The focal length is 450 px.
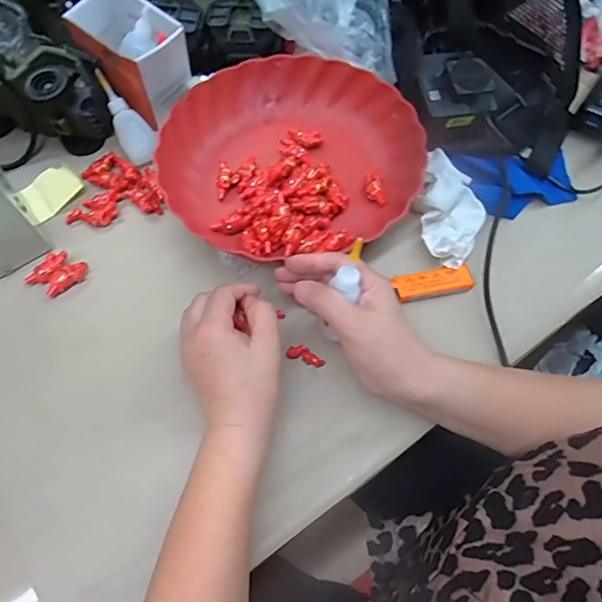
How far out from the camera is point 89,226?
44.7 cm

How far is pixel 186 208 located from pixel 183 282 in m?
0.069

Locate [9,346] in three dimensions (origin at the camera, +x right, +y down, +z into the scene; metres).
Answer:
(-0.244, 0.038, 0.380)

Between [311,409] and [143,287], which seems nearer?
[311,409]

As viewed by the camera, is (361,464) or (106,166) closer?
(361,464)

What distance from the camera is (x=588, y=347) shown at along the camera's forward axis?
1.104m

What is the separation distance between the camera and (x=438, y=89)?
45.2cm

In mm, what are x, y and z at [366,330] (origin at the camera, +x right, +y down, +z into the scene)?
(45, 20, 312)

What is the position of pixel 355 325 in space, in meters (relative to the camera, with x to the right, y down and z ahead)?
(0.038, 0.017, 0.313)

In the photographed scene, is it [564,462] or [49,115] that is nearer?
[564,462]

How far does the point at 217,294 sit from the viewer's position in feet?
1.098

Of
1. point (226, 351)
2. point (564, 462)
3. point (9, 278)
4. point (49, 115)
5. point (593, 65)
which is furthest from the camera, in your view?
point (593, 65)

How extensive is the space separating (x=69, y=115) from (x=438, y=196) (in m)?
0.371

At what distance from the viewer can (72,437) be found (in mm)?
349

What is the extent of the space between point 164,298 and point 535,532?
1.090 feet

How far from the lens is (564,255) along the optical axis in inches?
17.40

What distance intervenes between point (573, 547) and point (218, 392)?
209 millimetres

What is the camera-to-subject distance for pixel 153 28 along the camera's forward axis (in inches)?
17.90

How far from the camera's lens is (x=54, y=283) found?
0.406m

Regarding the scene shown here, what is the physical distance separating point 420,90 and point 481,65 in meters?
0.063

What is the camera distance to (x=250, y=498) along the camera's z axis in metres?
0.285

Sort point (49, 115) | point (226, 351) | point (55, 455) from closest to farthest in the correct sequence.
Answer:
point (226, 351)
point (55, 455)
point (49, 115)

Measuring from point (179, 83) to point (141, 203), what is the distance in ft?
0.467
